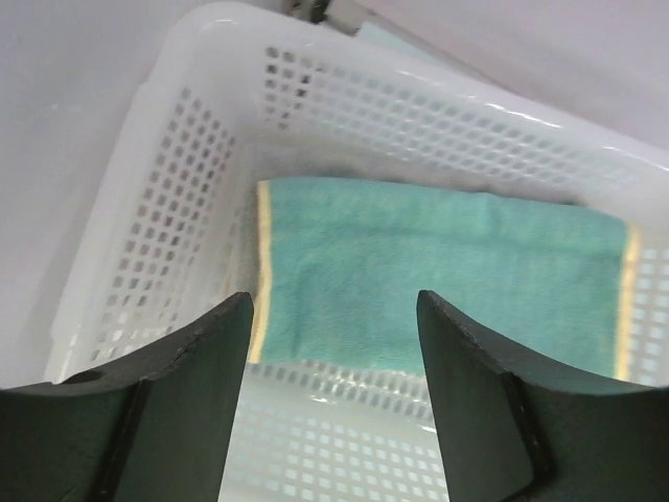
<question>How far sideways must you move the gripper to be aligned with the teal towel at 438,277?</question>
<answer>0.072 metres right.</answer>
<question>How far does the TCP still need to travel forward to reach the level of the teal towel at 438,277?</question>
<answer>0.081 metres.</answer>
